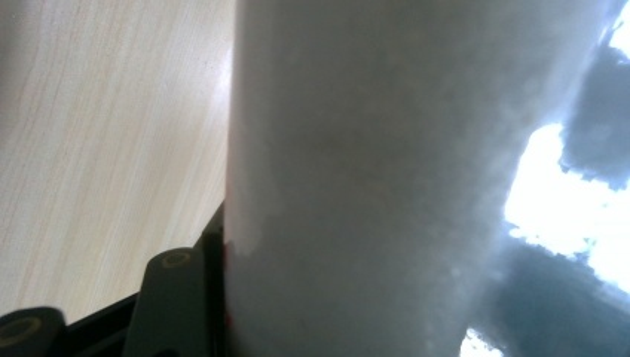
nearer of the spot at (63, 305) and the spot at (36, 237) - the spot at (36, 237)
the spot at (156, 220) z-depth - 24.4 cm
excess range of the spot at (164, 240) relative to the spot at (124, 228) - 4.7 cm
the spot at (42, 95)-the spot at (210, 88) closer to camera - the spot at (42, 95)
point-to-point distance the spot at (63, 305)–the spot at (164, 240) - 7.9 cm
